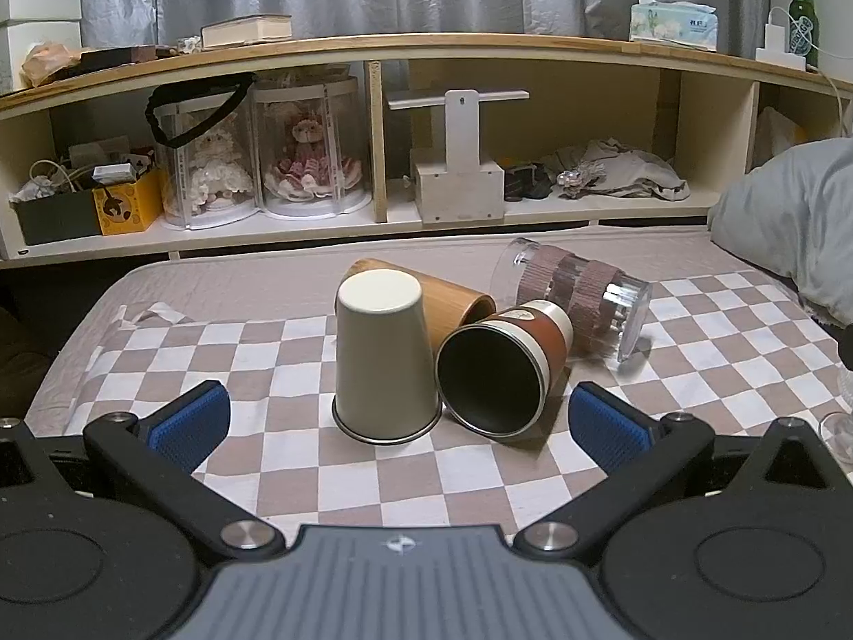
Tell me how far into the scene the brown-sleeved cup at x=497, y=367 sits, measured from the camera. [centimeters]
About 35.2 centimeters.
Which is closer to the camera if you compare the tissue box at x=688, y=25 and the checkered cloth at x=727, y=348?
The checkered cloth is in front.
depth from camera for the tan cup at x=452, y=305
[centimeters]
That's 38.6 centimeters.
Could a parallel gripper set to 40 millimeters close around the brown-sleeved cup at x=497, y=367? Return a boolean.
False
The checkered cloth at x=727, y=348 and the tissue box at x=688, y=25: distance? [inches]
Around 27.4 inches, point to point.
